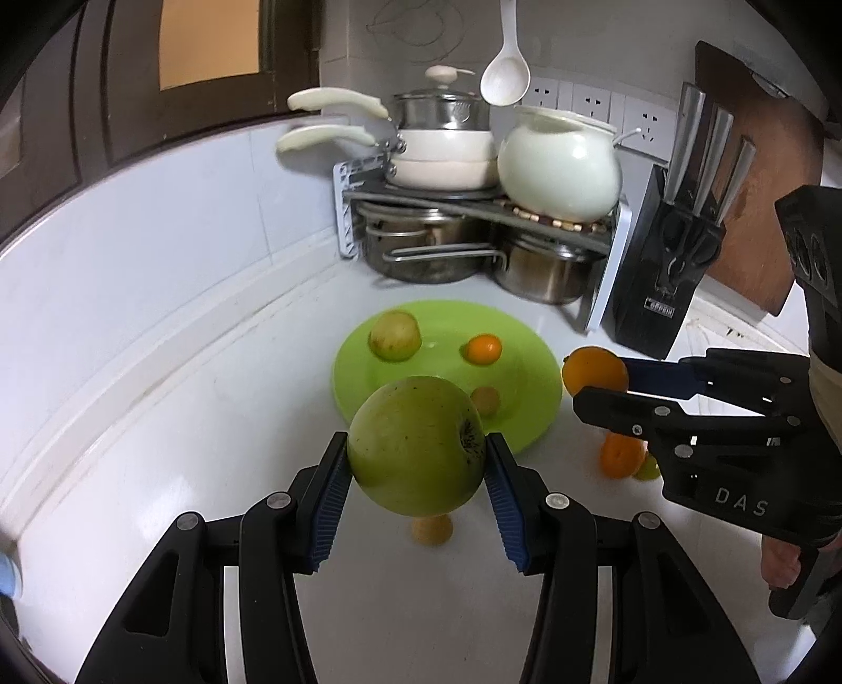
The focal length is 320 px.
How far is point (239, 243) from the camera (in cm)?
36.0
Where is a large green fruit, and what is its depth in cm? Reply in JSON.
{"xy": [416, 440], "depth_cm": 9.0}
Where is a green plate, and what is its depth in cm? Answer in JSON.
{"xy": [524, 373], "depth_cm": 31.3}
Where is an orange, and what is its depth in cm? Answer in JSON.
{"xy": [589, 366], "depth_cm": 14.3}
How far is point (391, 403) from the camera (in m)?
0.098
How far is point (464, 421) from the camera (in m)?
0.100
